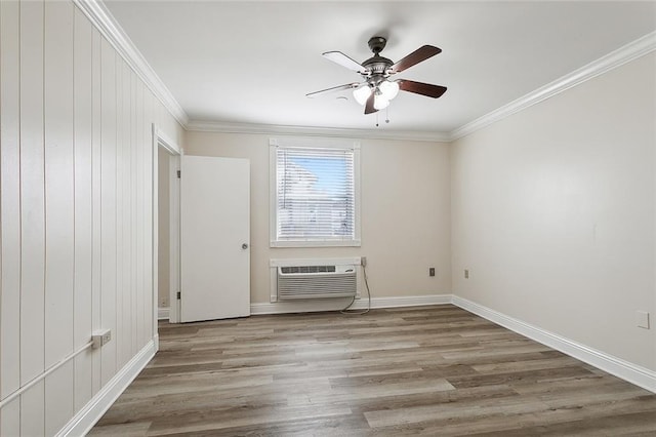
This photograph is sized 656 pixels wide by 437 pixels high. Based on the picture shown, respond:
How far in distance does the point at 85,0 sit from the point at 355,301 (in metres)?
3.84

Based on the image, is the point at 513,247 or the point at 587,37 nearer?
the point at 587,37

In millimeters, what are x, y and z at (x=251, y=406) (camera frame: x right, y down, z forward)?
(-487, 1199, 2016)

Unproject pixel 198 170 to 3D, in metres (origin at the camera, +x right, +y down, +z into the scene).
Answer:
(-1.53, -0.56, 3.74)

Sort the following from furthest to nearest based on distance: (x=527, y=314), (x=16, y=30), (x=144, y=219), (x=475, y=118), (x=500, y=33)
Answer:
(x=475, y=118)
(x=527, y=314)
(x=144, y=219)
(x=500, y=33)
(x=16, y=30)

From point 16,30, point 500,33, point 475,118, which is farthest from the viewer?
point 475,118

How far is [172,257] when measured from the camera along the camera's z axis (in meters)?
3.71

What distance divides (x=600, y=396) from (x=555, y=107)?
238cm

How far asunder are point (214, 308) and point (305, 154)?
2249mm

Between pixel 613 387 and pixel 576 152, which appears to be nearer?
pixel 613 387

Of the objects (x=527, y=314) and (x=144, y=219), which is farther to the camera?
(x=527, y=314)

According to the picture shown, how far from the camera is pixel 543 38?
217cm

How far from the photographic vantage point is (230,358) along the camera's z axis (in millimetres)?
2750

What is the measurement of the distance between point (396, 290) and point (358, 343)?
1494 mm

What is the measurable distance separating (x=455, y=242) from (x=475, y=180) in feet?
3.08

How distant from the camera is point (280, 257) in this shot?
4133 mm

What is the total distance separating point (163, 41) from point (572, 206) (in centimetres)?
351

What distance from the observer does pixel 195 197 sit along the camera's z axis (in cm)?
371

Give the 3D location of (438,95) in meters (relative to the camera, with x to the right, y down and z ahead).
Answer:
(0.80, -0.89, 2.29)

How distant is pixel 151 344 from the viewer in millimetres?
2758

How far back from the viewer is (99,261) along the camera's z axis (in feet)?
6.18

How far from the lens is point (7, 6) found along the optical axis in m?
1.21

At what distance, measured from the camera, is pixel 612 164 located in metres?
2.43
